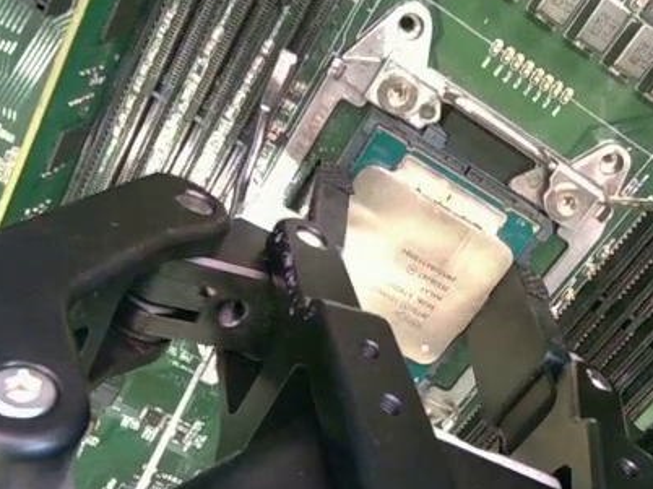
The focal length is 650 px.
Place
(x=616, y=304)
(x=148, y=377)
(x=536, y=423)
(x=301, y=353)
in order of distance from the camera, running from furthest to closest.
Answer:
(x=148, y=377) → (x=616, y=304) → (x=536, y=423) → (x=301, y=353)

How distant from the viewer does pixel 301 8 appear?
140 millimetres

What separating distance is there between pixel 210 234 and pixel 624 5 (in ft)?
0.327

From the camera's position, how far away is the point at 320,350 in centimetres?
8.7

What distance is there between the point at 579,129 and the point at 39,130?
113 millimetres

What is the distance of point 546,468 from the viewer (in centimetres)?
10.0

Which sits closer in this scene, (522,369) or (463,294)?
(522,369)

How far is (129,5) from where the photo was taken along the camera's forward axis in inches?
5.13

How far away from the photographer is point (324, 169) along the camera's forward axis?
0.143 meters

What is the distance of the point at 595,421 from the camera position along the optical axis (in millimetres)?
99

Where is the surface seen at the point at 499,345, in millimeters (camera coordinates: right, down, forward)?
(39, 23, 141)

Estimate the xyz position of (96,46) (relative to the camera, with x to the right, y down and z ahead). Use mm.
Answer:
(-43, -37, 126)

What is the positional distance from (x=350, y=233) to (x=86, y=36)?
6.6 cm

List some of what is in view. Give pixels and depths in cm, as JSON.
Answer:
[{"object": "cpu", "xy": [421, 262], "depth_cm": 15.2}]

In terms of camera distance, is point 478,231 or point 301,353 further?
point 478,231

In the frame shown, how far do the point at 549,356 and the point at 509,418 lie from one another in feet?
0.051

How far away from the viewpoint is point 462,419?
178 mm

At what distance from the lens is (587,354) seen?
16.7 cm
